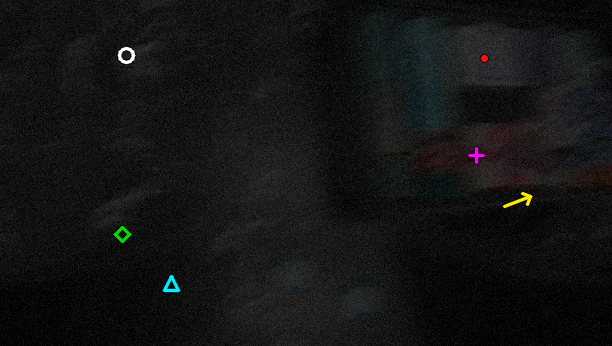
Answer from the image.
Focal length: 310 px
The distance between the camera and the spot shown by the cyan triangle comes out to 4 in.
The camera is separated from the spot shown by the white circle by 12 in.
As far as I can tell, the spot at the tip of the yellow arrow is 13 in from the camera.
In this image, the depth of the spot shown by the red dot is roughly 13 in.
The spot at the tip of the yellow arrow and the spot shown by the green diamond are 16 in apart.
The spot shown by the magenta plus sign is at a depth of 12 in.
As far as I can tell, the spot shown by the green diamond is 11 in from the camera.
